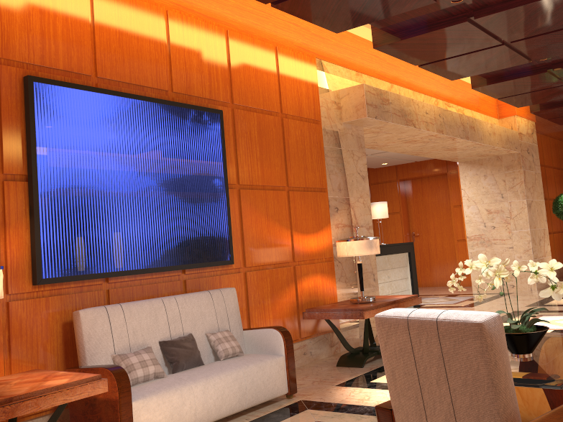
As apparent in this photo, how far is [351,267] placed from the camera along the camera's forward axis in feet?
25.4

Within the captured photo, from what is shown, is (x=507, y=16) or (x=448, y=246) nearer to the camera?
(x=507, y=16)

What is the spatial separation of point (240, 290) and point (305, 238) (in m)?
1.21

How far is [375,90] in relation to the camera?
26.2ft

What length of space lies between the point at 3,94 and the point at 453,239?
12.5 meters

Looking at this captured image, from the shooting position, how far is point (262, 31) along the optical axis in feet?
22.2

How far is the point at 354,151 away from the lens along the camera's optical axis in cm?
811

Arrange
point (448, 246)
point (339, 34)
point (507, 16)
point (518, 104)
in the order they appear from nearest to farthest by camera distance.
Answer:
1. point (507, 16)
2. point (339, 34)
3. point (518, 104)
4. point (448, 246)

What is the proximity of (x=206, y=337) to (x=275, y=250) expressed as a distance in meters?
1.59

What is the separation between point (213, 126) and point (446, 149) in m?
6.48

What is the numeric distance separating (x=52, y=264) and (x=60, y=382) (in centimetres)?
108

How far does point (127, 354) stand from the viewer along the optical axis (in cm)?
448

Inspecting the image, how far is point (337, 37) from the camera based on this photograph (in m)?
8.02

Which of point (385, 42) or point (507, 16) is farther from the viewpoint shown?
point (385, 42)

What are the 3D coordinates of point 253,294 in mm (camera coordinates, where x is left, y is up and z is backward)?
(270, -802, -6180)

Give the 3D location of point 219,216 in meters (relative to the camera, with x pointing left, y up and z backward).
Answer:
(0.56, -0.05, -5.83)

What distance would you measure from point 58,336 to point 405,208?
12271 mm

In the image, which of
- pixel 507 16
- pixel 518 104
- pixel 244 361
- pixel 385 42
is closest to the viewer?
pixel 244 361

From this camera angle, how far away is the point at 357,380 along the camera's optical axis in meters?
5.80

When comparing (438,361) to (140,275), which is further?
(140,275)

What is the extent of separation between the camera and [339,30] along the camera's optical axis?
20.0ft

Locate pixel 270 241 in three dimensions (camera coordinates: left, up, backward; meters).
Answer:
(0.11, -0.30, -6.48)

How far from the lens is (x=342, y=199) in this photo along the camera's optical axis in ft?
25.4
